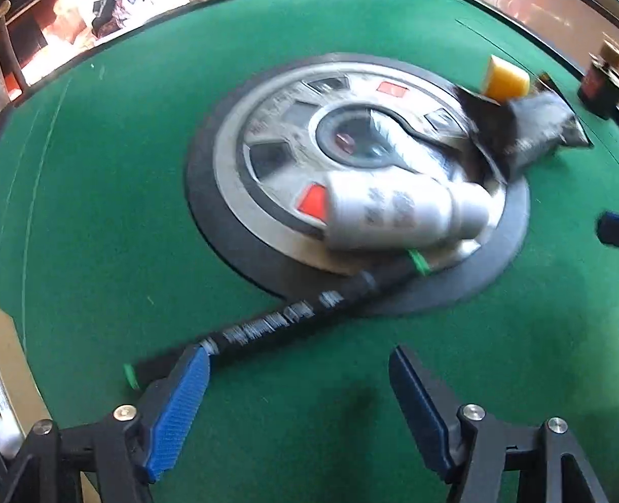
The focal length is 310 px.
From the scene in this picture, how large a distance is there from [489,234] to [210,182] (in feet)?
0.56

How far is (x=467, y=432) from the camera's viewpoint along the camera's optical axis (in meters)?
0.06

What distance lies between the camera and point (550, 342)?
0.426ft

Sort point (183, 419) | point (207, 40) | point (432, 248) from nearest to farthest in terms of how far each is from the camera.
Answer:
1. point (183, 419)
2. point (432, 248)
3. point (207, 40)

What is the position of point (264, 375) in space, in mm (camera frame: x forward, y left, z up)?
(132, 20, -56)

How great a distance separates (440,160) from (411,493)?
0.619ft

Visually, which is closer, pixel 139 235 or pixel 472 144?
pixel 139 235

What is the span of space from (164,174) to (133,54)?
269 millimetres

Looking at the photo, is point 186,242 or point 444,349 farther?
point 186,242

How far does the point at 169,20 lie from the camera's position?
0.35 meters

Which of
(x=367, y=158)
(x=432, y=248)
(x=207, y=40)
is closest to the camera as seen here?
(x=432, y=248)

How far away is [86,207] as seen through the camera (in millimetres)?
182

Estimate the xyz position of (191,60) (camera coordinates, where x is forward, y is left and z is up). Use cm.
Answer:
(26.6, 12.1, 20.3)

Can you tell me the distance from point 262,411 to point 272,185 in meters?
0.12

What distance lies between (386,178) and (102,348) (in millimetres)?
171

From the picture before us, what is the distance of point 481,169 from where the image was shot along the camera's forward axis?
18.2cm

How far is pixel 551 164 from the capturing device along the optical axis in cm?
18.8

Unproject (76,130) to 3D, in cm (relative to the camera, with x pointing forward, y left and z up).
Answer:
(23.2, 23.2, 12.6)

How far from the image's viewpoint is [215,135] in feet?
0.67

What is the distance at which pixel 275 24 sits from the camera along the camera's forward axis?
11.67 inches

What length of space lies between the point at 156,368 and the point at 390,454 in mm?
113

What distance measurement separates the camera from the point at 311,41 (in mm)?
267
